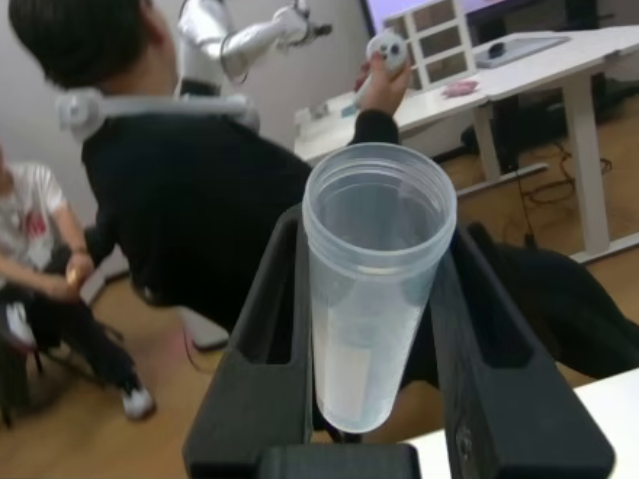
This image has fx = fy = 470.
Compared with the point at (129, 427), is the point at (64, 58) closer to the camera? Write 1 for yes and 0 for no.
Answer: 1
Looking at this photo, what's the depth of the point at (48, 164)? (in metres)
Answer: 3.03
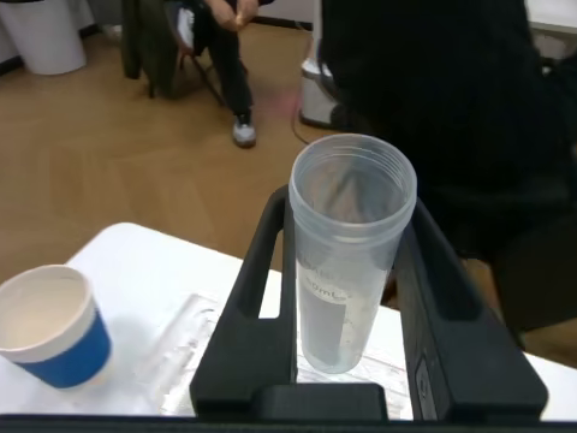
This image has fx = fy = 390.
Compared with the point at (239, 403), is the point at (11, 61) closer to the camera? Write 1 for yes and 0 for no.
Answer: 0
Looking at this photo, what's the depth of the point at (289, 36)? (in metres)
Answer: 2.96
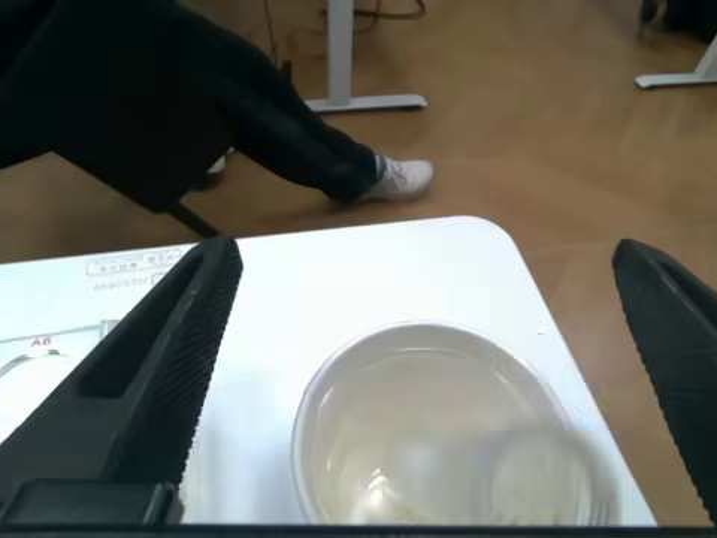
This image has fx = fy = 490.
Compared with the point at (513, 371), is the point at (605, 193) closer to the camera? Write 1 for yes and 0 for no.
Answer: 0
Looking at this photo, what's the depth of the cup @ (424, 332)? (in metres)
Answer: 0.15
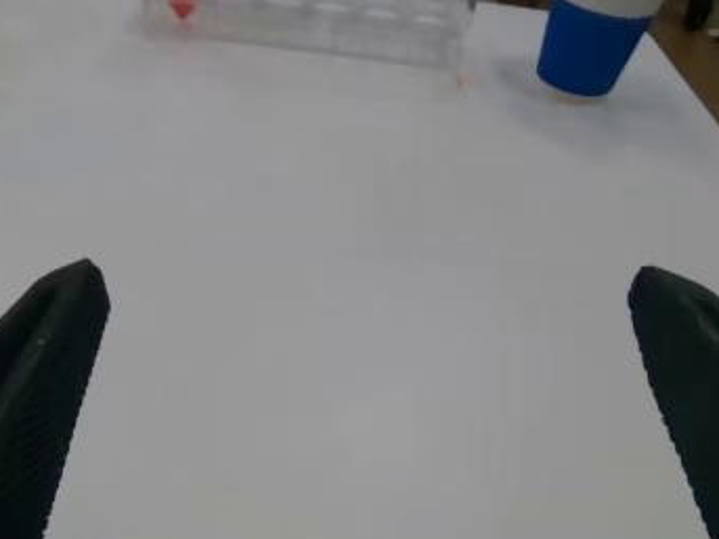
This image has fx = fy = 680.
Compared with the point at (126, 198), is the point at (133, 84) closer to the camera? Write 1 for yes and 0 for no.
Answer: 0
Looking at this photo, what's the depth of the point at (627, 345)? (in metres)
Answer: 0.34
